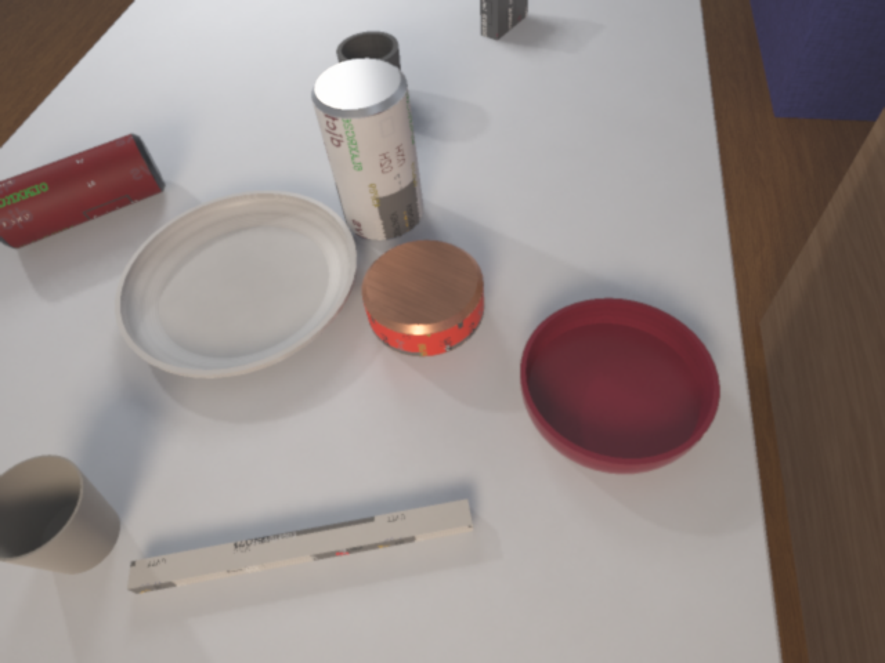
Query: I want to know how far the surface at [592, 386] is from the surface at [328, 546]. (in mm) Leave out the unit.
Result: 192
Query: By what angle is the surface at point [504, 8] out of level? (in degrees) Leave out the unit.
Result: 90
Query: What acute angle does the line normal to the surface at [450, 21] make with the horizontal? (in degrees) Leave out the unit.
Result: 90
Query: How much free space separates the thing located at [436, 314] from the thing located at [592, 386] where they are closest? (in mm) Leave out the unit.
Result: 40
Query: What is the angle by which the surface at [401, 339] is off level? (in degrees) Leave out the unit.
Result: 89
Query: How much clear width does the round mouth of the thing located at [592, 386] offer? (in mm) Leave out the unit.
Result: 114
